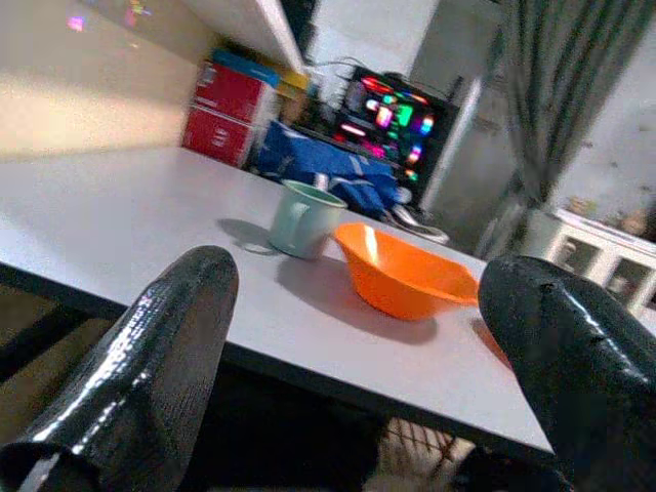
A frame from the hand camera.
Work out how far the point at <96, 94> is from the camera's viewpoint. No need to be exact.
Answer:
61cm.
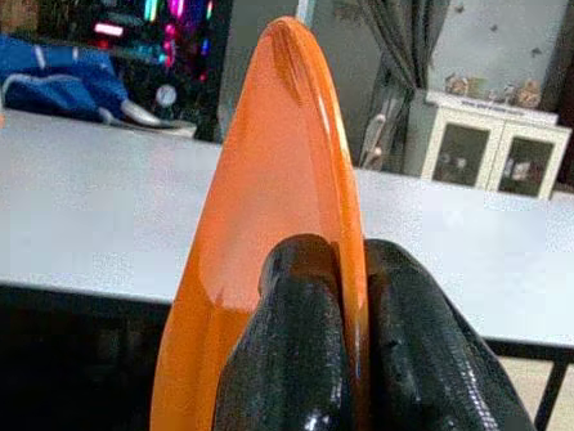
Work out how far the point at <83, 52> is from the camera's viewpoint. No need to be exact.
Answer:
105cm.
